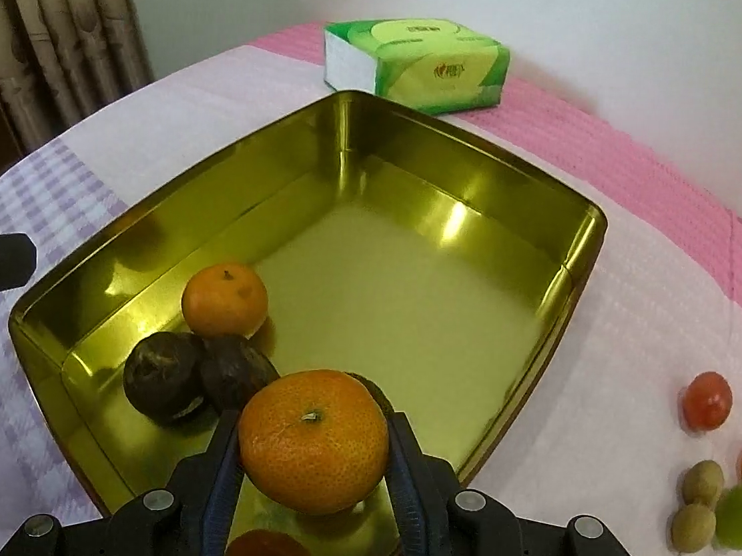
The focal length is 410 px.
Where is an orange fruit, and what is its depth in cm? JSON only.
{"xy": [311, 431], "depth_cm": 9.7}
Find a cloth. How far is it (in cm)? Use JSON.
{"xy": [652, 305], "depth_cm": 18.6}
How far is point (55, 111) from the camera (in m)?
0.84
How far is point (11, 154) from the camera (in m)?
0.89
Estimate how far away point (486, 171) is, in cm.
20.4
